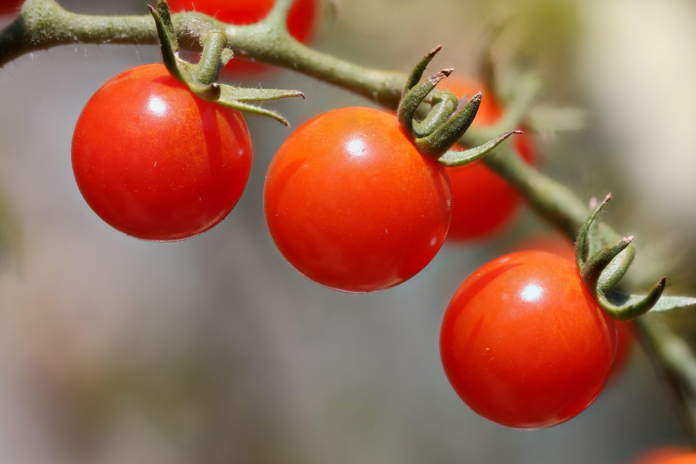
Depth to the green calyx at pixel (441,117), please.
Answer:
115 mm from the camera.
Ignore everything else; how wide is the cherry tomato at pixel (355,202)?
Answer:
Something like 24 mm.
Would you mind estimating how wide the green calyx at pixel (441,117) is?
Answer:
Probably around 14 mm.
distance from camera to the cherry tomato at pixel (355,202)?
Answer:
I'd say 109 mm.
